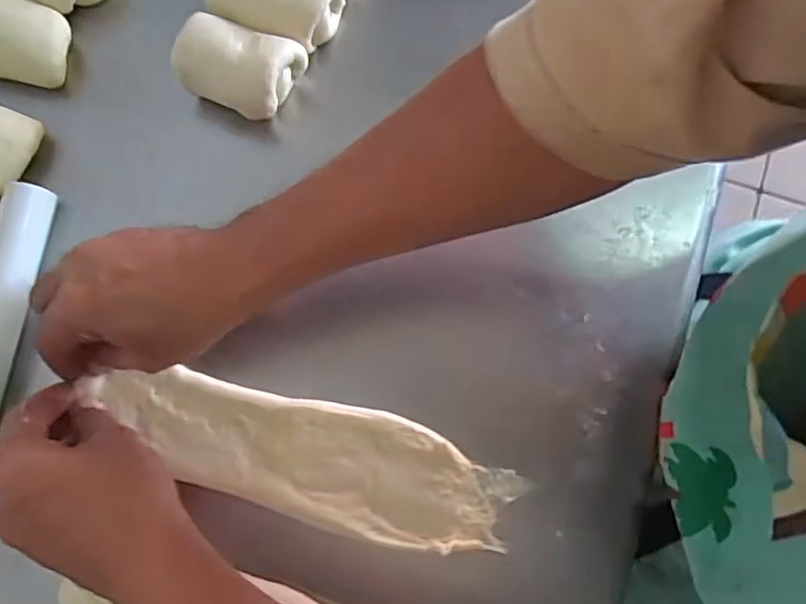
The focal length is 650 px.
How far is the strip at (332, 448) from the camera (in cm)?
38.4
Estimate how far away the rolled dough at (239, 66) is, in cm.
43.2
